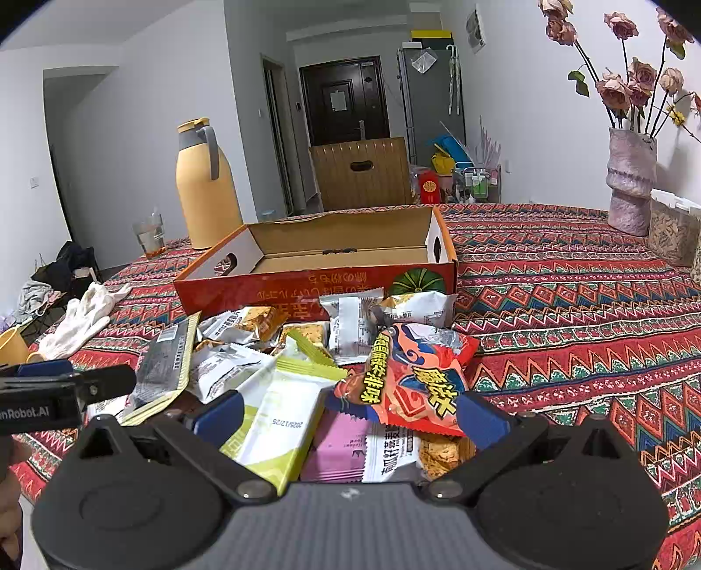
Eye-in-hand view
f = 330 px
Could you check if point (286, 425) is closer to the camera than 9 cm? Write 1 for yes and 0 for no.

0

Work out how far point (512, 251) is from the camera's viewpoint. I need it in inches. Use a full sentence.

From the viewpoint of this photo, point (512, 251) is 18.7 in away.

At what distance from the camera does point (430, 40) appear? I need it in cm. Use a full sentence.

Point (430, 40) has a depth from the camera of 219.4 cm.

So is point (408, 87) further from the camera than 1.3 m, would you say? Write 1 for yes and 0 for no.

1

